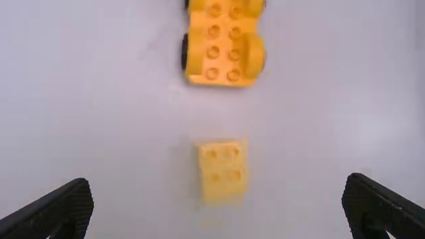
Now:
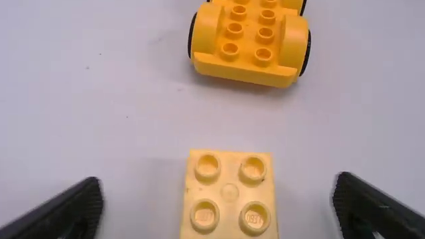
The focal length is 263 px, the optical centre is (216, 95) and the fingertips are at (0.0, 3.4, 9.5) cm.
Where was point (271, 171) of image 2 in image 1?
[242, 152]
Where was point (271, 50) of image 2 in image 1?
[239, 65]
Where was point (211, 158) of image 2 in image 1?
[212, 151]
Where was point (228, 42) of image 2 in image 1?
[211, 65]
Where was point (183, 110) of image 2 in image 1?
[183, 110]
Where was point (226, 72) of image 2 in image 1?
[210, 85]
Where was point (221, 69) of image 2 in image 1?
[207, 84]
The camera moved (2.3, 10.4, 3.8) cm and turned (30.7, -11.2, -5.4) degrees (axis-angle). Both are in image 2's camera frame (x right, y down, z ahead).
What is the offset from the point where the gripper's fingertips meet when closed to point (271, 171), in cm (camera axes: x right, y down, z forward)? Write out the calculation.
Match in image 1: (242, 152)
Lens distortion: small
Without the rotation = (242, 152) rotated by (-30.7, 11.2, 5.4) degrees = (299, 355)
Parallax in y = 355 - 171 = 184 px
Pixels from centre = 355 - 95 = 260 px
Depth = (focal length × move down - pixels from centre × move ahead) / parallax = (263 × 10.4 - 260 × 3.8) / 184 = (2735.2 - 988) / 184 = 1747.2 / 184 = 9.5 cm
Right of the camera = (x - centre x) × depth / focal length = (271 - 216) × 9.5 / 263 = 2.0 cm
Down from the camera = (y - centre y) × depth / focal length = (171 - 95) × 9.5 / 263 = 2.7 cm
From the fingertips = (right, down, depth) - fingertips = (2.0, 2.7, 9.5) - (0.0, 3.4, 9.5) = (2.0, -0.7, 0.0) cm
Between the fingers? yes
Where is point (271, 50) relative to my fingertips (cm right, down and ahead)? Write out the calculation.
Match in image 1: (239, 65)
Lens distortion: small
Without the rotation = (239, 65) rotated by (-30.7, 11.2, 5.4) degrees = (294, 221)
Parallax in y = 221 - 50 = 171 px
Pixels from centre = 221 - 95 = 126 px
Depth = (focal length × move down - pixels from centre × move ahead) / parallax = (263 × 10.4 - 126 × 3.8) / 171 = (2735.2 - 478.8) / 171 = 2256.4 / 171 = 13.2 cm
Right of the camera = (x - centre x) × depth / focal length = (271 - 216) × 13.2 / 263 = 2.8 cm
Down from the camera = (y - centre y) × depth / focal length = (50 - 95) × 13.2 / 263 = -2.3 cm
From the fingertips = (right, down, depth) - fingertips = (2.8, -2.3, 13.2) - (0.0, 3.4, 9.5) = (2.8, -5.7, 3.7) cm
Between the fingers? no
